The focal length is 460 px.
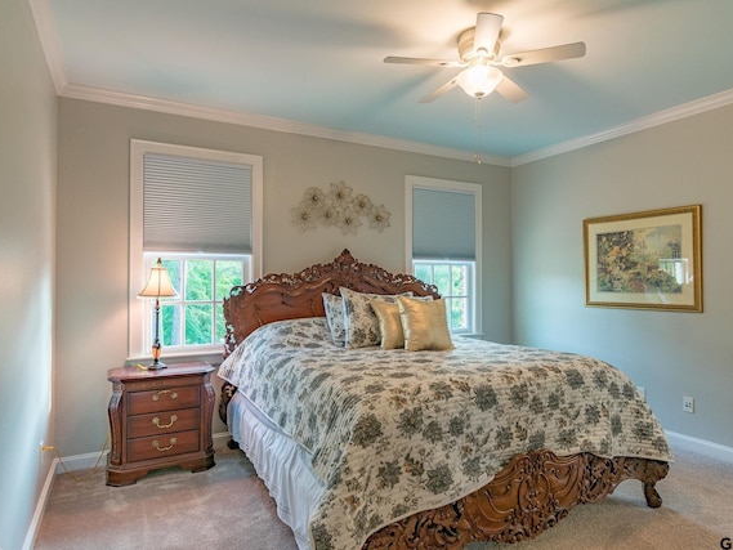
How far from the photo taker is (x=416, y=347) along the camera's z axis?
3042 millimetres

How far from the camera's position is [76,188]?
3.19 m

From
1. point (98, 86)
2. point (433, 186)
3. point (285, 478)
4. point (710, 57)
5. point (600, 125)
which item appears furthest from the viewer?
point (433, 186)

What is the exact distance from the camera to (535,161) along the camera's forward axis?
4.81 metres

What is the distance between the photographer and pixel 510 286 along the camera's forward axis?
5.09 meters

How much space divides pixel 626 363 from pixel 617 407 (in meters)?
1.76

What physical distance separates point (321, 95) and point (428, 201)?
1689mm

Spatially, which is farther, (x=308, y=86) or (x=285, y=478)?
(x=308, y=86)

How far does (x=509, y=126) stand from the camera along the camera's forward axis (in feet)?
13.1

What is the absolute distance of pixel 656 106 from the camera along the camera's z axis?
3.46 metres

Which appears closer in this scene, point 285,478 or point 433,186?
point 285,478

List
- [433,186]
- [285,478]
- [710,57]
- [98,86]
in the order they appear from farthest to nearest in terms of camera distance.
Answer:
1. [433,186]
2. [98,86]
3. [710,57]
4. [285,478]

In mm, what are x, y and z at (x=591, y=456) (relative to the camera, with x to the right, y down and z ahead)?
(1156, 930, 2314)

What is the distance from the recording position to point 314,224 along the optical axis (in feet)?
13.1

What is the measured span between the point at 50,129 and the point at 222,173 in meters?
1.13

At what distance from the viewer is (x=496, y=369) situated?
2.31m

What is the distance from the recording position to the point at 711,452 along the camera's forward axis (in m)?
3.32

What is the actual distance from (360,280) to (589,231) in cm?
220

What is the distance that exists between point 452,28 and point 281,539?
2769 millimetres

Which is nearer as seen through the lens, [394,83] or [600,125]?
[394,83]

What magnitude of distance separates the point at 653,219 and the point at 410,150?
2215mm

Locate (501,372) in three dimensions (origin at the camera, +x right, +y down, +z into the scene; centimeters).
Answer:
(67, 48, 224)

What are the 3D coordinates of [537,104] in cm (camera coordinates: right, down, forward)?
(131, -130, 345)
